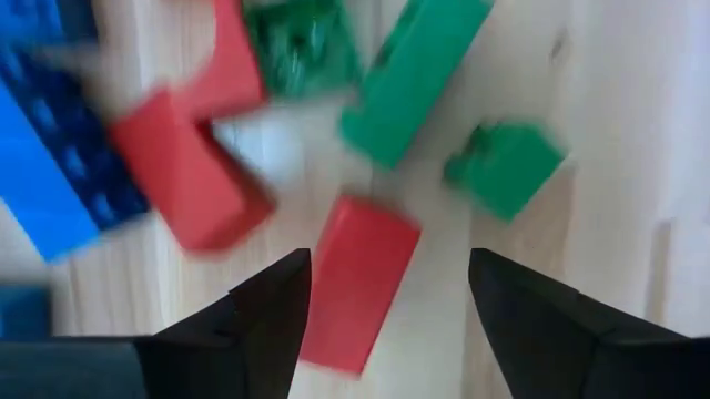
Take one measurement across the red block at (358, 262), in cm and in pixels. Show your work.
Real size ≈ 6.0 cm
Opposite edges: (316, 365), (382, 206)
Apparent size = √((382 - 316)² + (365 - 206)²) = 172 px
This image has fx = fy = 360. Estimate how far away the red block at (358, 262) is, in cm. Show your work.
Depth = focal length · real size / apparent size = 360 · 6.0 / 172 = 12.6 cm
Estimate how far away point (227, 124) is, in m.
0.140
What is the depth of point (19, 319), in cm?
12.9
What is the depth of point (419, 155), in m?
0.150
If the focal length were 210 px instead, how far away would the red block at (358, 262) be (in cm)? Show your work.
Depth = focal length · real size / apparent size = 210 · 6.0 / 172 = 7.3 cm
